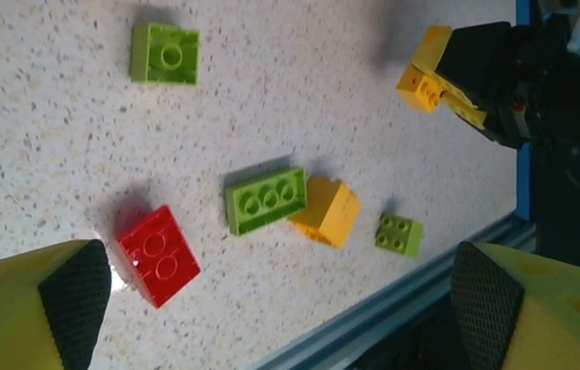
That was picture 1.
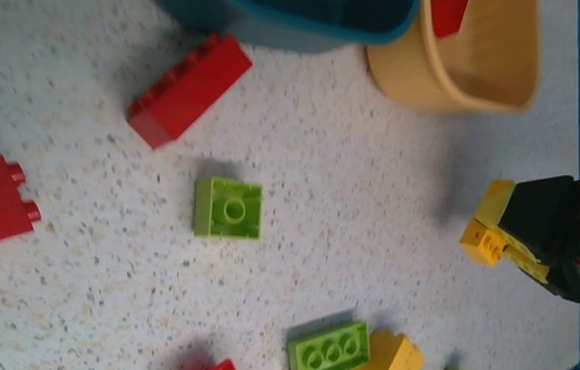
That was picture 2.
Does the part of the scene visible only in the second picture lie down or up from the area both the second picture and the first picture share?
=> Up
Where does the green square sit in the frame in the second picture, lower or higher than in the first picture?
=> Lower
